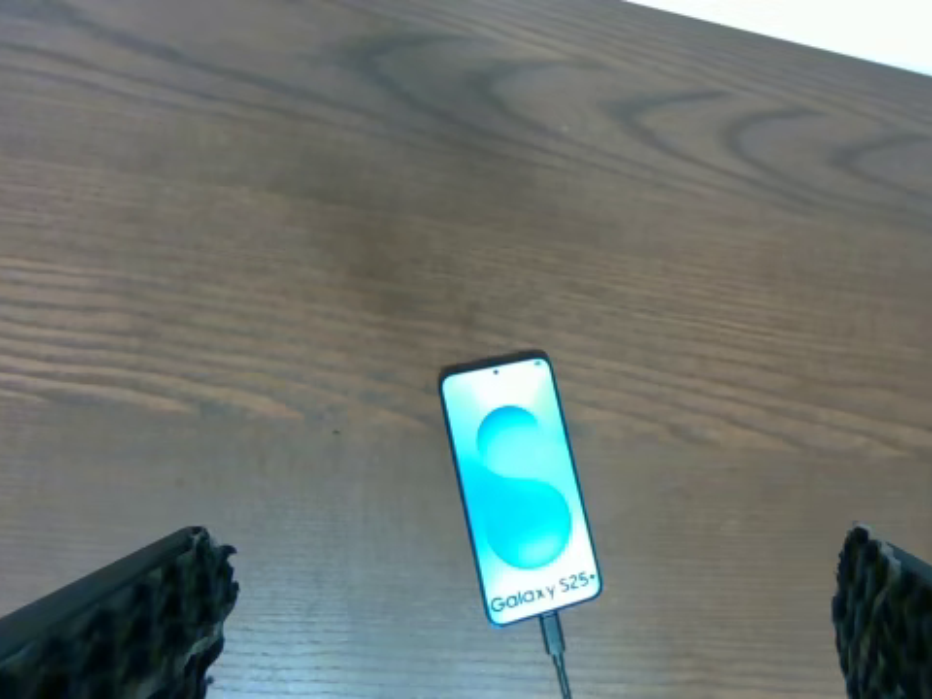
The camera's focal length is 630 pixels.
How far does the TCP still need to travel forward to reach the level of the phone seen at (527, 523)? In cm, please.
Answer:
23.5
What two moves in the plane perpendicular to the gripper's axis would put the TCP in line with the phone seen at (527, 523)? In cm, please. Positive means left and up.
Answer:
(0.7, -19.7)
